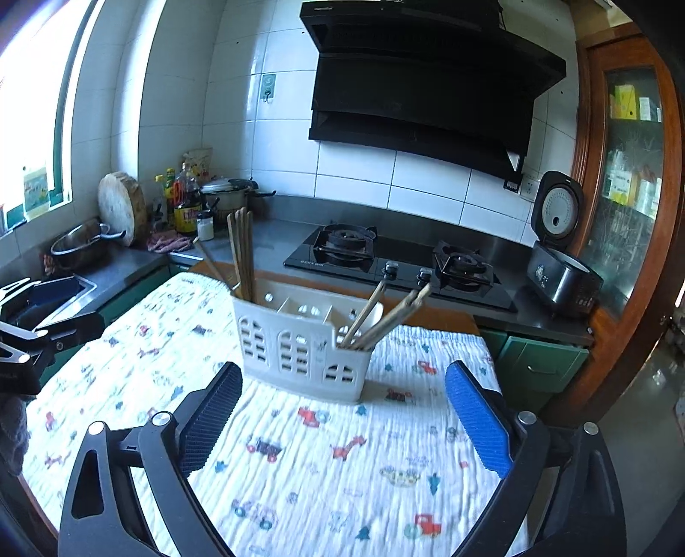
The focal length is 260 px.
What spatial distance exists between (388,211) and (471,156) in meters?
0.434

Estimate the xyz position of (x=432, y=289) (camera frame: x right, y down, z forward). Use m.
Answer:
(0.266, -0.006, 0.743)

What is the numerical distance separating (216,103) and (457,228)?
1.316 meters

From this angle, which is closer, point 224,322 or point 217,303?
point 224,322

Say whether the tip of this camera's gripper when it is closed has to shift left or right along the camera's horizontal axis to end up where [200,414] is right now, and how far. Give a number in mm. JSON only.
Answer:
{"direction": "left", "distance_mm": 47}

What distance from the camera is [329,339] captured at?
0.304 m

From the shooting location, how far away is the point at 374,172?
40.55 inches

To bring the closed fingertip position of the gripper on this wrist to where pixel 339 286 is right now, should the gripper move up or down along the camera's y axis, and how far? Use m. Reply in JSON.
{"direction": "up", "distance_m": 0.050}

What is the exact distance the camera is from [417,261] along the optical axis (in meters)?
0.920

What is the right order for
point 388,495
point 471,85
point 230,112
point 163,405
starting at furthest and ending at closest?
point 230,112 > point 471,85 > point 163,405 > point 388,495

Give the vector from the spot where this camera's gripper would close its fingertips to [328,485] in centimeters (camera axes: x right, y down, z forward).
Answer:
(-1.6, 18.8, 11.8)

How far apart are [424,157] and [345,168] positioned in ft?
1.111

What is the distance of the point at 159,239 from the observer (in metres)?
0.769

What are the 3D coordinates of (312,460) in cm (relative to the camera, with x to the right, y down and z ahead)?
(-3.5, 20.6, 27.4)

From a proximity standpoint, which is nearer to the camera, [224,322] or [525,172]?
[224,322]

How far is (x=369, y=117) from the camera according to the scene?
88.3 cm

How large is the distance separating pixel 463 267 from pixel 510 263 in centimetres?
41.8

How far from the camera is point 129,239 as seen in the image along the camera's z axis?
0.734 metres

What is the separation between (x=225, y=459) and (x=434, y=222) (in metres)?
1.088

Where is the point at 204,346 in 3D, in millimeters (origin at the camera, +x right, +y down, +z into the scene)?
(-245, 98, 421)

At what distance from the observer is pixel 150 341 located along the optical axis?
0.400 m

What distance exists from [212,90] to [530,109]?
1.463 metres

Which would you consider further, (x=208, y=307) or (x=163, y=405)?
(x=208, y=307)

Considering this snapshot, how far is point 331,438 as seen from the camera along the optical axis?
0.306 meters

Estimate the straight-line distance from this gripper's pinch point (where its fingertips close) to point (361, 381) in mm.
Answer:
231

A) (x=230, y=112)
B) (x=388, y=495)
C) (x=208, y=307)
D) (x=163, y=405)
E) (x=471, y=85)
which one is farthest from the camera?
(x=230, y=112)

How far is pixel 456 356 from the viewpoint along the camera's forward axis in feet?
1.562
